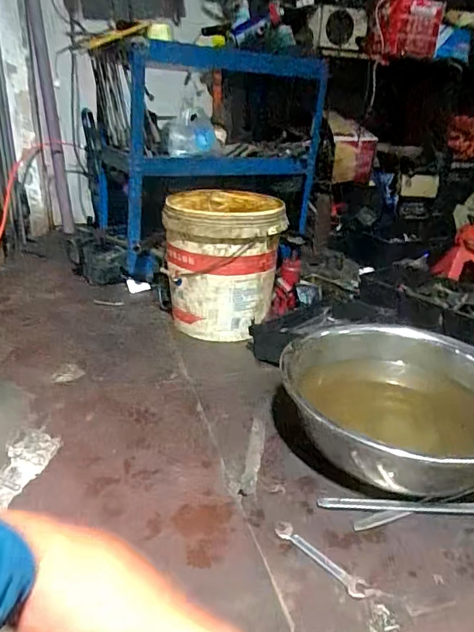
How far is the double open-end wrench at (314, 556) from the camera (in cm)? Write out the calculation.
Opposite edges: (276, 526), (365, 596)
Actual size across the line of sight ~ 15.5 cm
Size in the image = sqrt((365 - 276)**2 + (596 - 526)**2) = 113 px
Focal length ~ 480 px
Distance = focal length * actual size / size in the image = 480 * 15.5 / 113 = 65.8 cm
